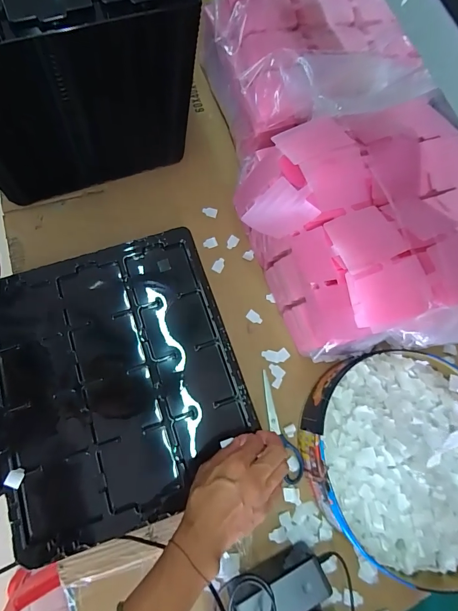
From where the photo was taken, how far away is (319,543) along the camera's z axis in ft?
1.925

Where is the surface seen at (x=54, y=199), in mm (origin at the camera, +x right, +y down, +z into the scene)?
(-331, -205, 597)

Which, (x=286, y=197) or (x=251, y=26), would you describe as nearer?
(x=286, y=197)

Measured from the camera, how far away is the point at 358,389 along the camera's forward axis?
611 mm

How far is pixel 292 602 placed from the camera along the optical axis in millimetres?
516

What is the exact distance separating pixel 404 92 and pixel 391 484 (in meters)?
0.559

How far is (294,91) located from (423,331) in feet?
1.288

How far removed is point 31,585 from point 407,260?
123.4 cm

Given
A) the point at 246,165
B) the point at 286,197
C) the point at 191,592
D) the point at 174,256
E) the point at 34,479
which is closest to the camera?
the point at 191,592

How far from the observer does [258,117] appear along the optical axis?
0.541m

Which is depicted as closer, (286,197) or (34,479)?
(286,197)

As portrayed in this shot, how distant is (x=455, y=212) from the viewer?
557mm

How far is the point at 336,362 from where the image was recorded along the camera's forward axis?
2.081ft

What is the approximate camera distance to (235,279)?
25.58 inches

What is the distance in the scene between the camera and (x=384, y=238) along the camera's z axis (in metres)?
0.466

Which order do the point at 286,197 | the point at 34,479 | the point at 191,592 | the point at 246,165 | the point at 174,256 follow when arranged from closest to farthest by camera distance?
the point at 191,592, the point at 286,197, the point at 174,256, the point at 246,165, the point at 34,479

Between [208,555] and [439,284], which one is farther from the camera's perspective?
[439,284]

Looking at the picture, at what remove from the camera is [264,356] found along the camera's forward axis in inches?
24.63

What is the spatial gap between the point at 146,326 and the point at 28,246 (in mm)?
285

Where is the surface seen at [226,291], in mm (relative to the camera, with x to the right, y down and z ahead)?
(-10, -32, 644)

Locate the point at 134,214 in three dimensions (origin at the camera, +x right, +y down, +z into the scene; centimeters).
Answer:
(-19.1, -18.5, 65.4)

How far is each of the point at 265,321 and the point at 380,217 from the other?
0.837 feet

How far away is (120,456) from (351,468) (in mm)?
392
